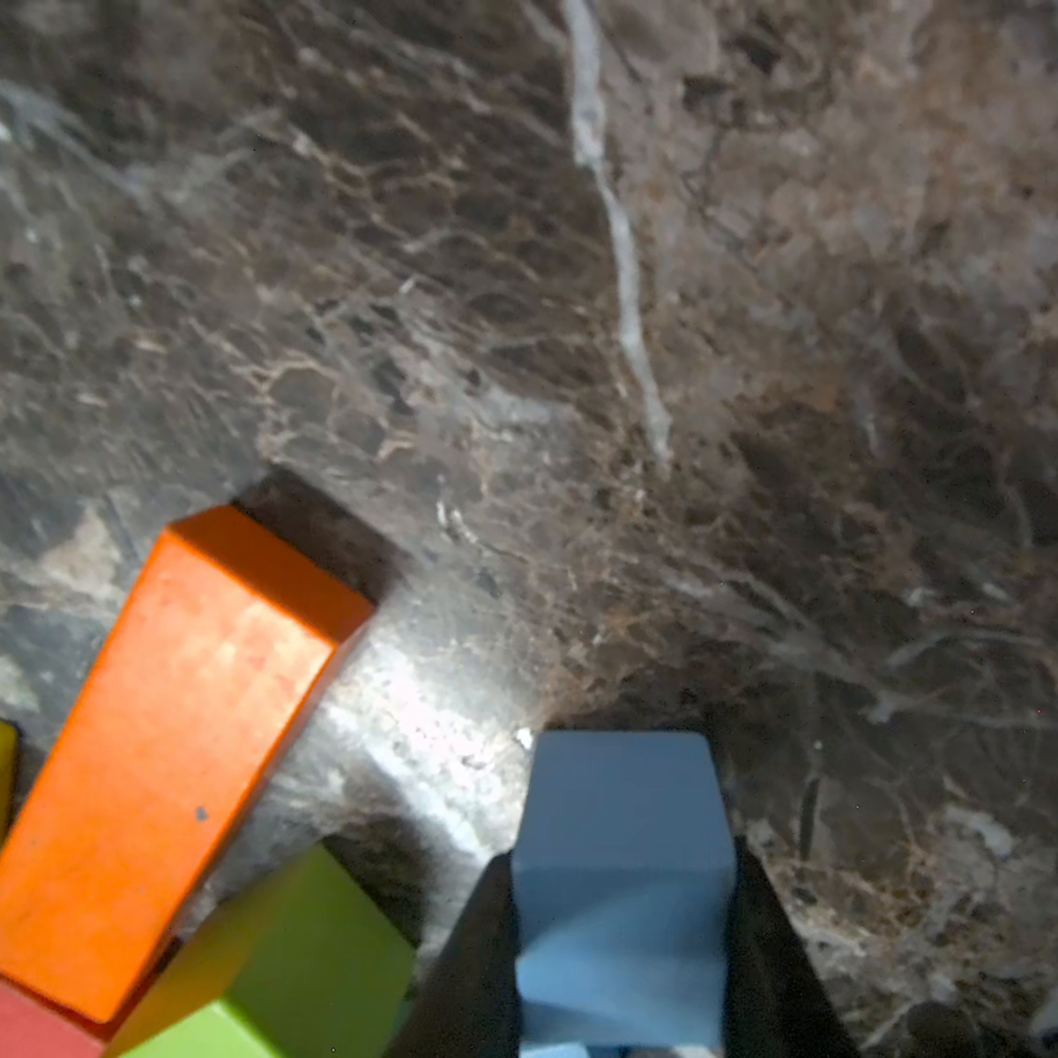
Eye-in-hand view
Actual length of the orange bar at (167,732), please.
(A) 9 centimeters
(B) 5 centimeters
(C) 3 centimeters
A
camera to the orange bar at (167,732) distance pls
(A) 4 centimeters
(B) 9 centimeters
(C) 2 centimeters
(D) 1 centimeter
B
